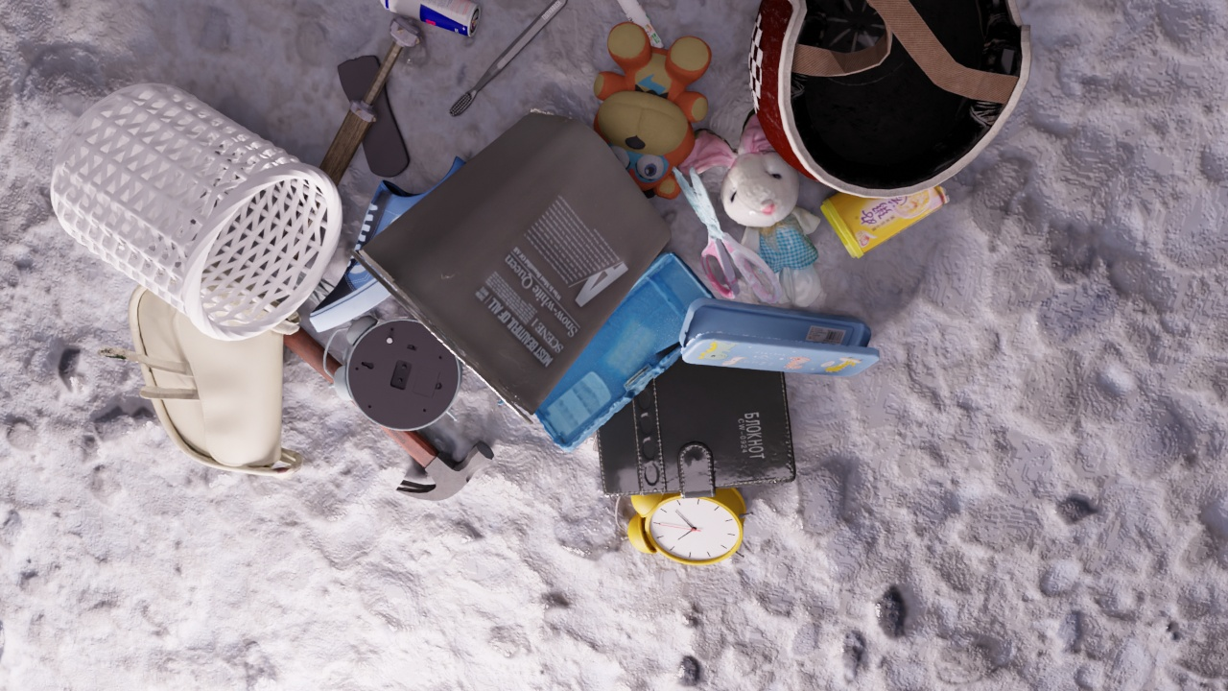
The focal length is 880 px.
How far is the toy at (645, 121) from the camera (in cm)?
85.6
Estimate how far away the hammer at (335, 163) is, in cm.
92.1
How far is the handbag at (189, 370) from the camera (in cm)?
96.5
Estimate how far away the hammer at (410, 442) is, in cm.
101.9
